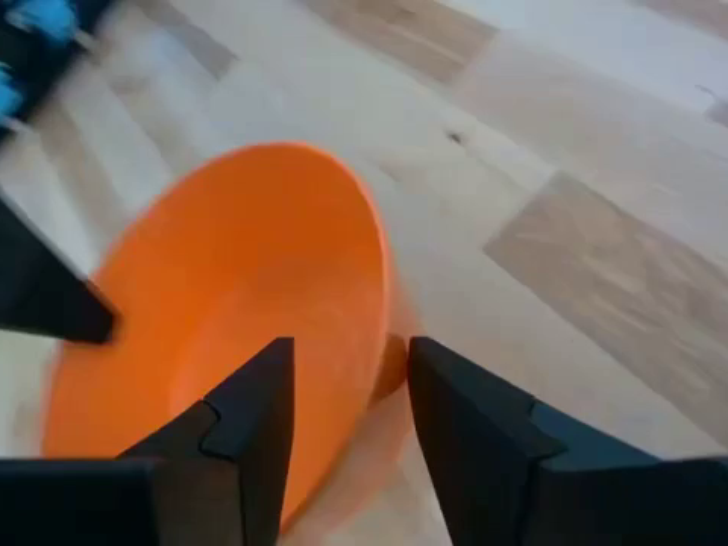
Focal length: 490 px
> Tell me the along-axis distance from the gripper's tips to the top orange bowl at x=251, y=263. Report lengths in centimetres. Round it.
7
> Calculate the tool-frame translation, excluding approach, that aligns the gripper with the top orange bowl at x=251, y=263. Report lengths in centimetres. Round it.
left: 3, then up: 0
